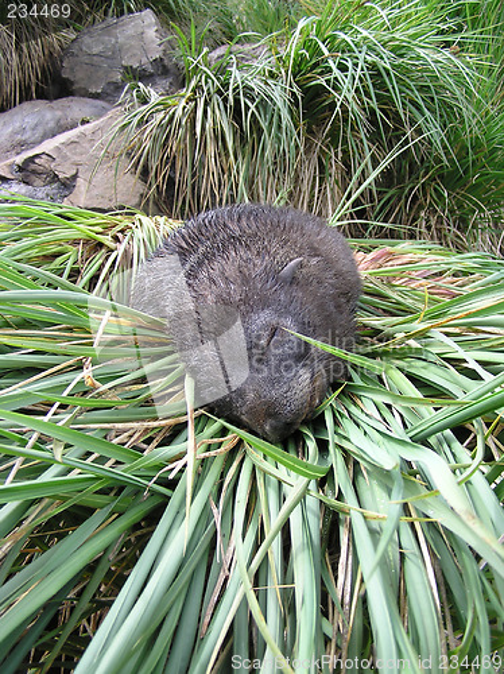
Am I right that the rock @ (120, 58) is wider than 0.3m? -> yep
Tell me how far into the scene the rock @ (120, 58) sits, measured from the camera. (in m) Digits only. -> 2.72
